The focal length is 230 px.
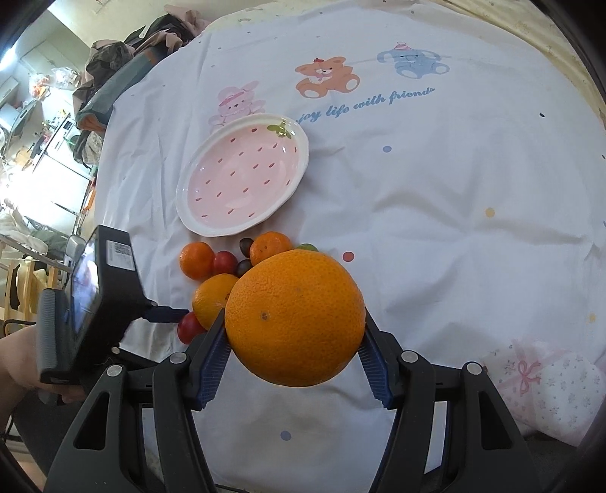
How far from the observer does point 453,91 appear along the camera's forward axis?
21.4 cm

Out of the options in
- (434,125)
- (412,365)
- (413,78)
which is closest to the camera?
(412,365)

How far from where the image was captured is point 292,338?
3.25 inches

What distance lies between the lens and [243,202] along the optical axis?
290mm

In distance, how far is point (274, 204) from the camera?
26.3 centimetres

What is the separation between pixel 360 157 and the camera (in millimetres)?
240

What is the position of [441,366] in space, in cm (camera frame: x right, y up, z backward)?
(5.8, -4.5, -6.9)

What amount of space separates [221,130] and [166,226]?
170mm

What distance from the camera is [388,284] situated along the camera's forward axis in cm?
18.4

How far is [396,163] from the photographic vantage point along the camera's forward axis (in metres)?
0.220

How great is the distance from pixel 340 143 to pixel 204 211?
198mm

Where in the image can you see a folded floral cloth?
[548, 386]

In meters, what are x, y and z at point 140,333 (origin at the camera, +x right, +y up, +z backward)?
(-0.209, -0.110, -0.255)

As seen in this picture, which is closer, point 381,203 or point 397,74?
point 381,203

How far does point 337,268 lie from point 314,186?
0.568ft

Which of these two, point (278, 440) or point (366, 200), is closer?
point (278, 440)

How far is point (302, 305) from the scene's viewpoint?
0.086 metres

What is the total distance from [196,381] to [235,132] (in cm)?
34.6
